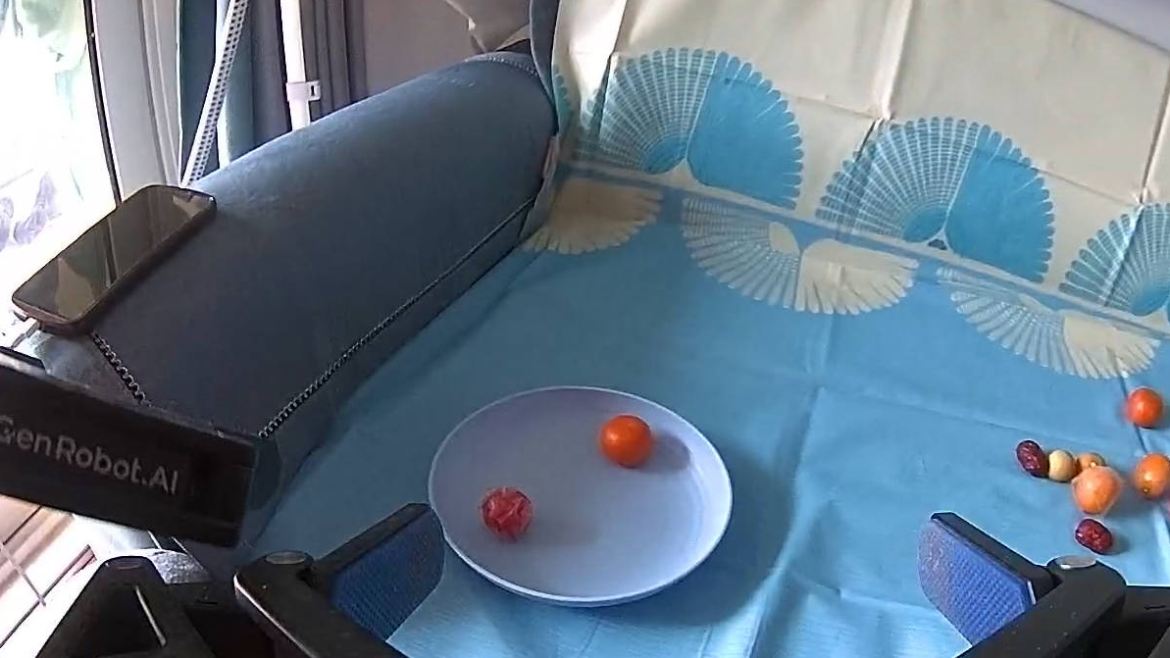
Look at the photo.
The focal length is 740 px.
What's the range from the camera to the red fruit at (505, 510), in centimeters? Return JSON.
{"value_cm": 42.9}
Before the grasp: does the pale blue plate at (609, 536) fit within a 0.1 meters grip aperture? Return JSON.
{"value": false}
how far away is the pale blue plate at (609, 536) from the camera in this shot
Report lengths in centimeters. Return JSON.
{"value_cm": 45.0}
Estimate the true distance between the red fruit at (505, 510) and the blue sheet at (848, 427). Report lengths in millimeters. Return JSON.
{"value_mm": 279}
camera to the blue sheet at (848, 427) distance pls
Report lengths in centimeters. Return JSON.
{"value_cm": 57.1}
